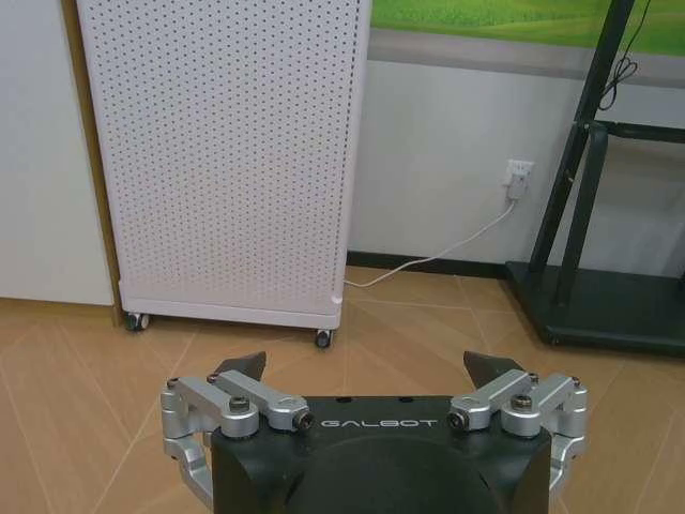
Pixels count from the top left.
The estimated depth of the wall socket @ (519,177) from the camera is 1386 mm.
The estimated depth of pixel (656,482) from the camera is 829 mm.
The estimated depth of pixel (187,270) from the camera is 1026 mm.
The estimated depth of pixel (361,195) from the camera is 1429 mm.
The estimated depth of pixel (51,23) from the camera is 786 mm.
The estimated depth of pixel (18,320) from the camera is 1085 mm.
